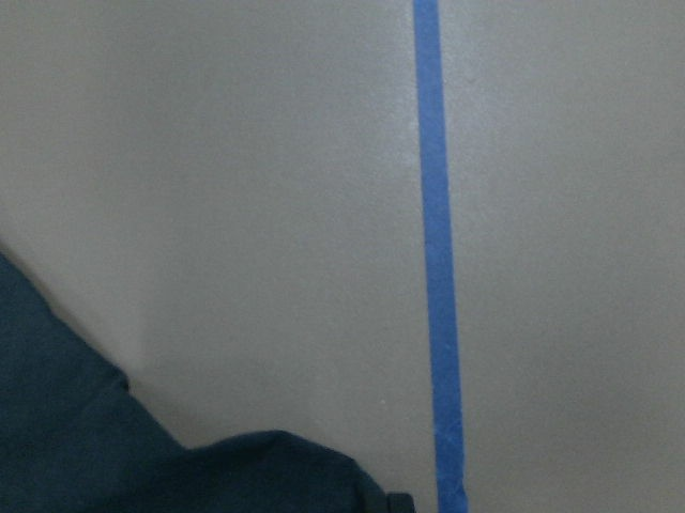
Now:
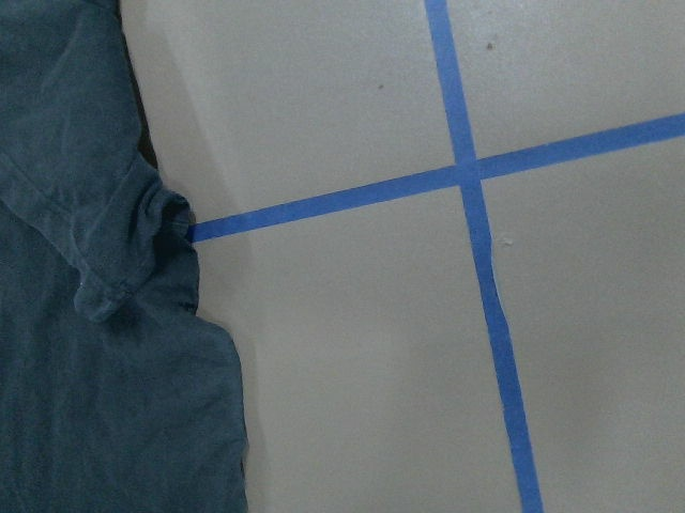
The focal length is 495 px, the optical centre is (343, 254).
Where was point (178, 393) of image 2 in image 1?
out of view
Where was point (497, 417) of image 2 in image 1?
out of view
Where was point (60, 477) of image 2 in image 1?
out of view
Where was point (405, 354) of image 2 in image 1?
out of view
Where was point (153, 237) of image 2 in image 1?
out of view
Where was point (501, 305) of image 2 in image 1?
out of view
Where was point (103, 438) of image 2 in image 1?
out of view
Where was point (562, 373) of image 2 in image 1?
out of view
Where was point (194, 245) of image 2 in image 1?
out of view
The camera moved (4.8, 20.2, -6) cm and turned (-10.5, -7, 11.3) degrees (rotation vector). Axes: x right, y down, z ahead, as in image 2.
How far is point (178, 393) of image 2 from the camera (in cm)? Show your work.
Same point in image 1: out of view, so can't triangulate
Depth by eye ≈ 26.9 cm
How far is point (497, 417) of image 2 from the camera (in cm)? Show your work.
Same point in image 1: out of view, so can't triangulate
Depth by eye ≈ 23.6 cm
